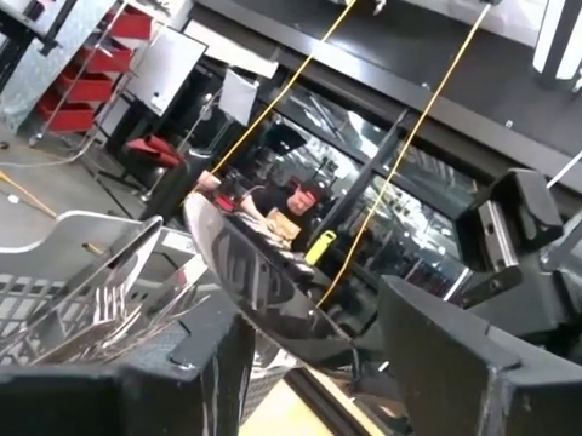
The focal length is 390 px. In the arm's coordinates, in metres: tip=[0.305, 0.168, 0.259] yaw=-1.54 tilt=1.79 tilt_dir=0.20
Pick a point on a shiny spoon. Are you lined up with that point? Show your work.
Shiny spoon: pixel (250, 279)
Spot straight below the gripper: (300, 302)
Error right in the image ≈ -0.016 m
Error up in the image ≈ -0.019 m, after correcting for the viewing angle (in raw pixels, the point is above the landing spot)
Image right, in the arm's axes = (cos(yaw), sin(yaw)) = (cos(-1.54), sin(-1.54)) = (0.031, -1.000)
Image up, in the arm's axes = (-sin(yaw), cos(yaw)) = (1.000, 0.031)
Move = error right × image right + error up × image up = -0.016 × (0.031, -1.000) + (-0.019) × (1.000, 0.031) = (-0.019, 0.015) m
Target = tip + move = (0.305, 0.168) + (-0.019, 0.015) = (0.286, 0.183) m
Length of the move = √((-0.019)² + 0.015²) = 0.024 m
Lined up (within 0.02 m)? 0.024 ≥ 0.02, so no
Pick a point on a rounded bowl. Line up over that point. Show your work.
Rounded bowl: pixel (233, 262)
Spot straight below the gripper: (300, 302)
Error right in the image ≈ -0.022 m
Error up in the image ≈ -0.020 m, after correcting for the viewing angle (in raw pixels, the point is above the landing spot)
Image right, in the arm's axes = (cos(yaw), sin(yaw)) = (cos(-1.54), sin(-1.54)) = (0.031, -1.000)
Image up, in the arm's axes = (-sin(yaw), cos(yaw)) = (1.000, 0.031)
Move = error right × image right + error up × image up = -0.022 × (0.031, -1.000) + (-0.020) × (1.000, 0.031) = (-0.021, 0.021) m
Target = tip + move = (0.305, 0.168) + (-0.021, 0.021) = (0.284, 0.189) m
Length of the move = √((-0.021)² + 0.021²) = 0.030 m
Lined up before the move (within 0.02 m)? 0.030 ≥ 0.02, so no
